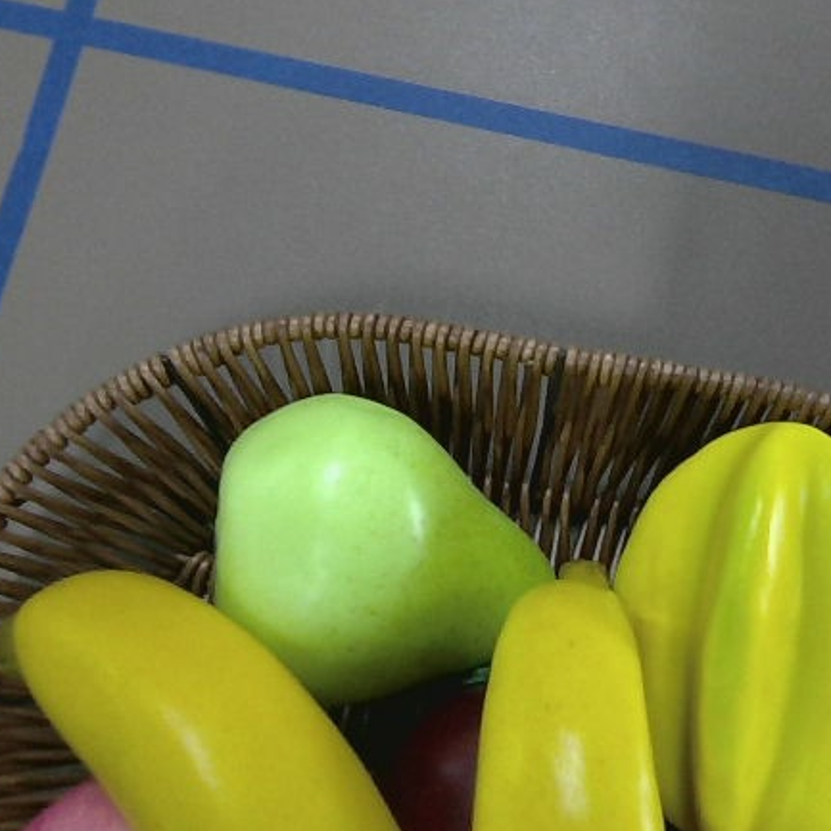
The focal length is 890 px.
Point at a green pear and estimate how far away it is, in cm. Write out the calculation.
Pixel: (363, 559)
Opposite edges: (236, 441), (481, 663)
Span in the image = √((481 − 236)² + (663 − 441)²) = 331 px
Actual span ≈ 7.9 cm
Distance = focal length × actual span ÷ span in the image = 890 × 7.9 ÷ 331 = 21.2 cm
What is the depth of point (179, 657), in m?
0.17
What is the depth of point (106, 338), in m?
0.27
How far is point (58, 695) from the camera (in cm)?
17.6
